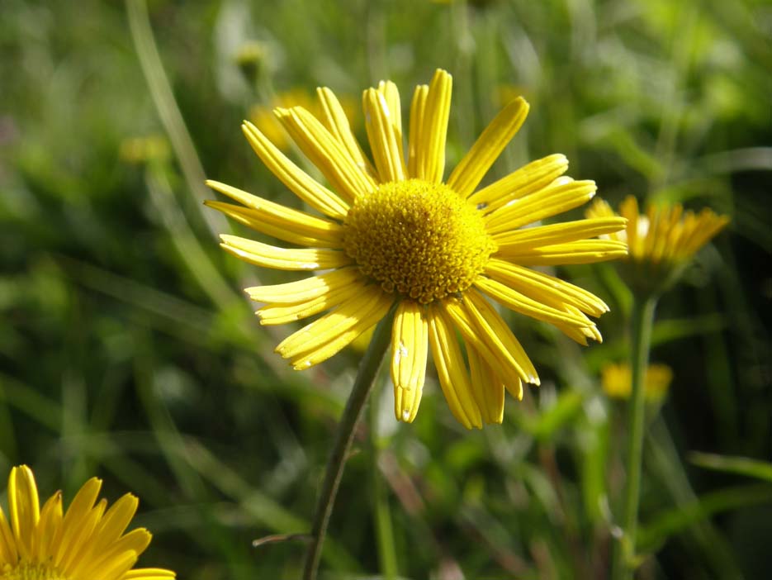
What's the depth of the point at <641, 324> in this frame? 152 mm
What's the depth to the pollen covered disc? 134 mm
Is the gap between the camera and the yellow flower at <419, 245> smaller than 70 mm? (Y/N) N
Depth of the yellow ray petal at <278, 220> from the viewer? 135 mm
